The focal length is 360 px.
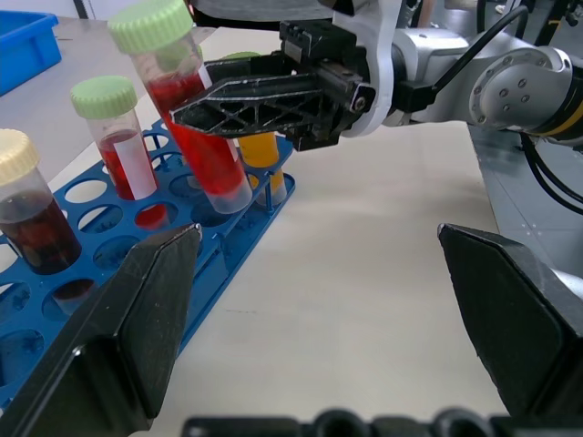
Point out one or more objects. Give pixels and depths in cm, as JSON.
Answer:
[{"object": "green-capped red tube", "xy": [114, 137], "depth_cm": 20.9}]

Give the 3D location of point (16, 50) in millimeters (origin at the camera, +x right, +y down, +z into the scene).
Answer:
(-364, -226, 476)

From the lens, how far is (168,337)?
7.7cm

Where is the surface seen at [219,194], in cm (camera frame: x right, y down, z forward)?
(-4.0, -1.4, 21.0)

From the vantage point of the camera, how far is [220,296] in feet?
0.774

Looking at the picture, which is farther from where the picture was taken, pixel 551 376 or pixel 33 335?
pixel 33 335

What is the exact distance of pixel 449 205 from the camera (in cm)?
29.7

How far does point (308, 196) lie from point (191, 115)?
0.159m

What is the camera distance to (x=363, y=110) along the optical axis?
0.574ft

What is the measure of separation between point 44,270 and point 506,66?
0.298 metres

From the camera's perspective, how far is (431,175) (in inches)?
12.88

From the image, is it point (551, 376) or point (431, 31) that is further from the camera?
point (431, 31)

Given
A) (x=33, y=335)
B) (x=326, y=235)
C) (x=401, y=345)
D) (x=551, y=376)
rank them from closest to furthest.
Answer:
1. (x=551, y=376)
2. (x=33, y=335)
3. (x=401, y=345)
4. (x=326, y=235)

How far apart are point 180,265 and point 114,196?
0.182 meters

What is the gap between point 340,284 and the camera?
0.241 m

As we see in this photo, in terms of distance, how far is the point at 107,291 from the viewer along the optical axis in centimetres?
6.5

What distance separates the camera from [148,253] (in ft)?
0.243

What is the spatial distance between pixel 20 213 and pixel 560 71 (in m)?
0.320
